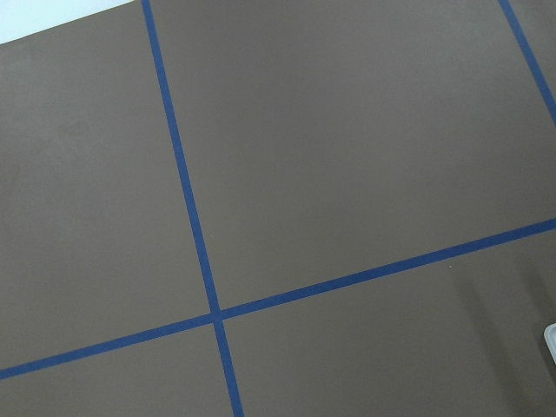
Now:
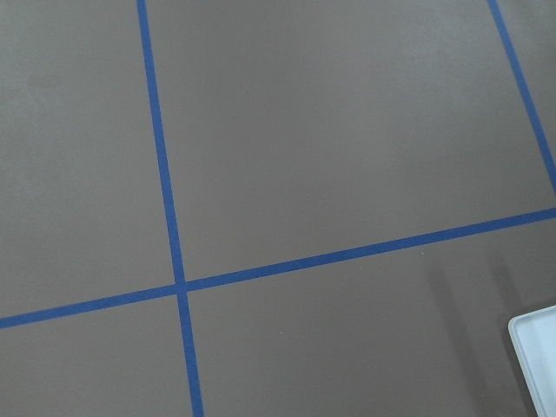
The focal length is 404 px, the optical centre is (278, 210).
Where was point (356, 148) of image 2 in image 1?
[375, 166]
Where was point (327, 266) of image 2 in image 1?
[355, 286]
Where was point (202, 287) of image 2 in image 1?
[237, 314]
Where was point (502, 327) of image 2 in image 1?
[538, 336]
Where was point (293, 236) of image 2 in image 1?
[320, 259]
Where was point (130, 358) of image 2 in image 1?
[175, 386]
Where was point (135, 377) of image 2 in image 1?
[182, 404]
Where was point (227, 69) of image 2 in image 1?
[242, 100]
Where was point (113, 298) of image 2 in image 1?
[155, 330]
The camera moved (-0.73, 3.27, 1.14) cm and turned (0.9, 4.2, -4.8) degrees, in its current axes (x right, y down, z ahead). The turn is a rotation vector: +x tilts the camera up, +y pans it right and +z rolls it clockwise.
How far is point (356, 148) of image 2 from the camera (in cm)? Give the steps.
In image 1: (375, 166)
Lens distortion: small
With the camera's turn undone = (375, 166) rotated by (-0.9, -4.2, 4.8) degrees = (347, 180)
Disparity in y = 180 - 148 = 32 px
Pixels from centre = 180 - 210 = -30 px
Depth = (focal length * move down - pixels from centre * move ahead) / disparity = (404 * 3.27 - (-30) * 1.14) / 32 = (1321.08 - (-34.2)) / 32 = 1355.28 / 32 = 42.4 cm
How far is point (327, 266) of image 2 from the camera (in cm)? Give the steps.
In image 1: (355, 286)
Lens distortion: small
With the camera's turn undone = (355, 286) rotated by (-0.9, -4.2, 4.8) degrees = (318, 297)
Disparity in y = 297 - 266 = 31 px
Pixels from centre = 297 - 210 = 87 px
Depth = (focal length * move down - pixels from centre * move ahead) / disparity = (404 * 3.27 - 87 * 1.14) / 31 = (1321.08 - 99.18) / 31 = 1221.9 / 31 = 39.4 cm
